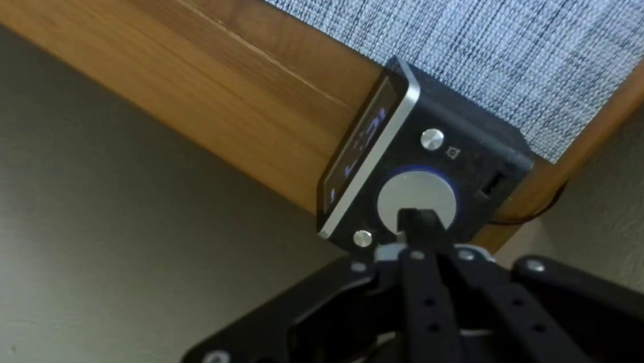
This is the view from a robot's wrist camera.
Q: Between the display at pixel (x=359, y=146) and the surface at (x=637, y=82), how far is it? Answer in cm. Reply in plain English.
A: approx 15.4cm
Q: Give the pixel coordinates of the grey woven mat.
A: (x=460, y=26)
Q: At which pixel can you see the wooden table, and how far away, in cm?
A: (x=213, y=89), 27.9cm
